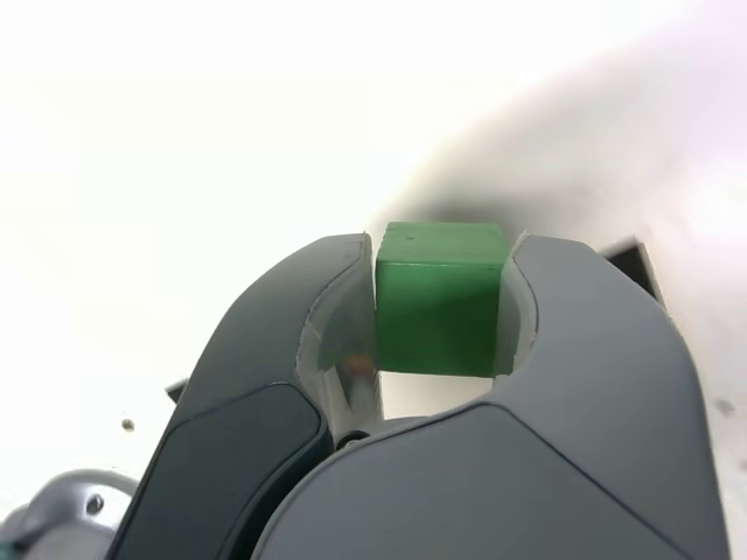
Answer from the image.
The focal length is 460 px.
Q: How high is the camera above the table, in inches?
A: approximately 9.2in
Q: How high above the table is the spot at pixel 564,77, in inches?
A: approximately 0.0in
